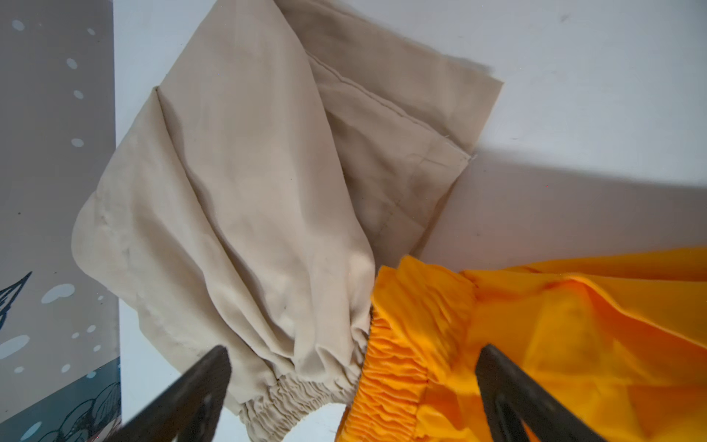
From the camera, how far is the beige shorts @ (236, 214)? About 0.160m
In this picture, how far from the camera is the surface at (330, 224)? About 0.144m
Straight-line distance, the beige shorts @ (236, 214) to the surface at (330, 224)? About 0.064m
